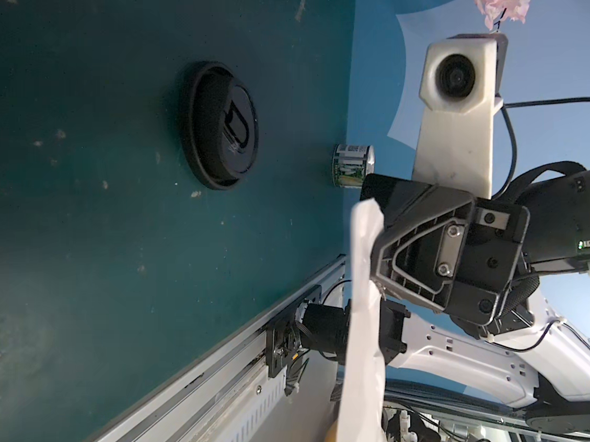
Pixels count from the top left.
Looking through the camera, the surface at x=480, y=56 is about 7 inches away.
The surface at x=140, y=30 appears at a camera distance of 8 inches.
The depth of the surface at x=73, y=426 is 8 inches.
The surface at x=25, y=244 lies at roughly 7 inches from the camera.
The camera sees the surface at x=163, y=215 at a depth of 9 inches.
